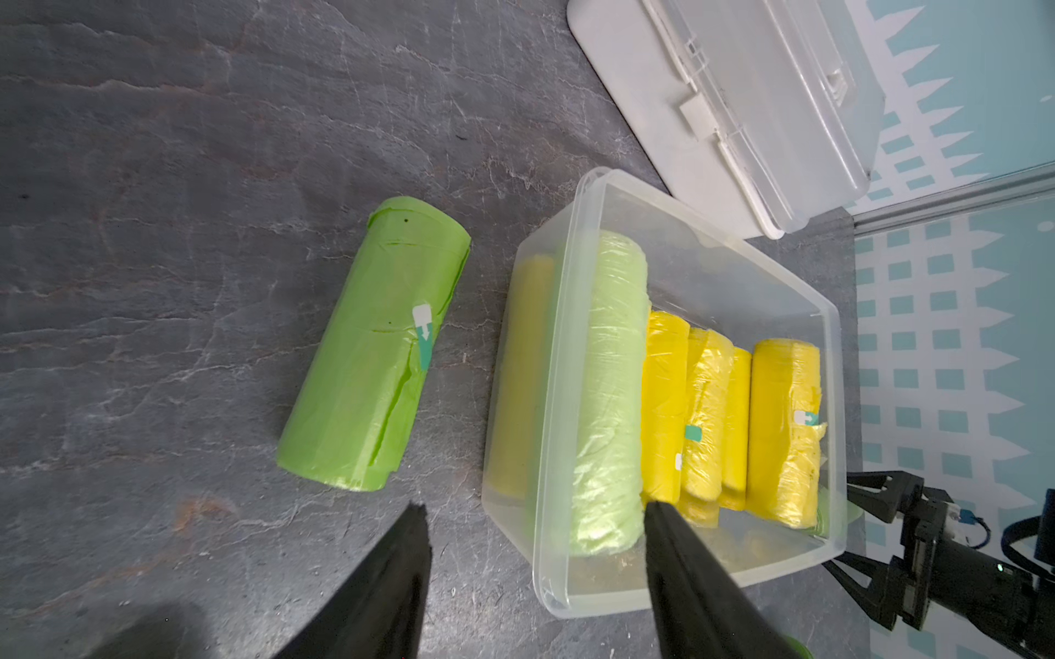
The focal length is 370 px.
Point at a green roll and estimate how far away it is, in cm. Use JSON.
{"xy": [349, 424], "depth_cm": 15.2}
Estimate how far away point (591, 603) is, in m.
0.152
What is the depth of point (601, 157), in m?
0.316
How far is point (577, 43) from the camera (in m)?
0.312
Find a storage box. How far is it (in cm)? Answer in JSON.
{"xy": [716, 282], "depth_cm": 30.0}
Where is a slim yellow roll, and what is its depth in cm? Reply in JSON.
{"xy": [786, 431], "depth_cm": 29.6}
